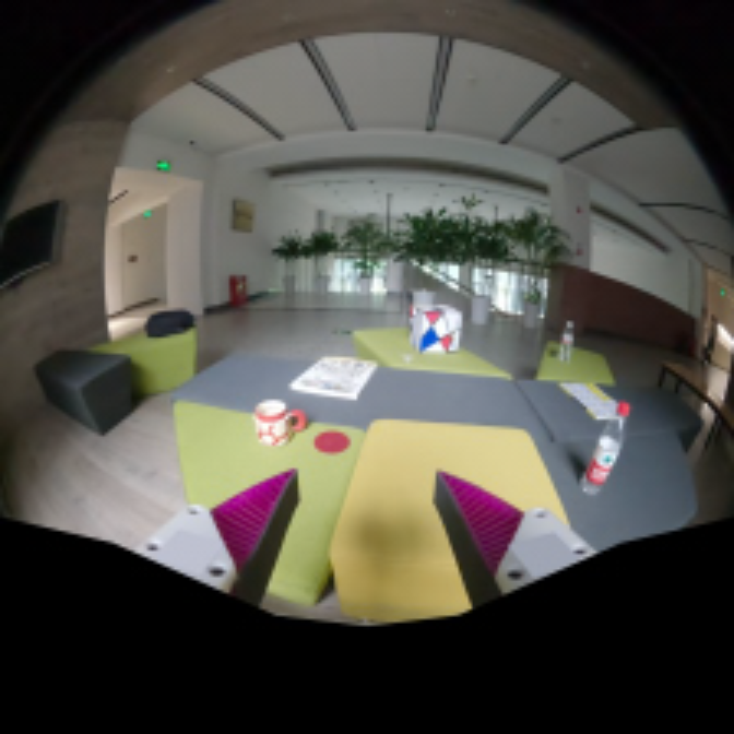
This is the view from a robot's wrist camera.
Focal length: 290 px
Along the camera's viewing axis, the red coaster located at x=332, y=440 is 72 centimeters out.
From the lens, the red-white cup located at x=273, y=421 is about 65 centimeters away.
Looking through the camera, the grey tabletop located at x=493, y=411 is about 89 centimeters away.
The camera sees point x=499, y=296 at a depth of 679 centimeters.
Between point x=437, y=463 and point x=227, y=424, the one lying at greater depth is point x=227, y=424.
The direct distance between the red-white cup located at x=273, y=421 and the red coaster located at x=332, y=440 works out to 16 centimeters.
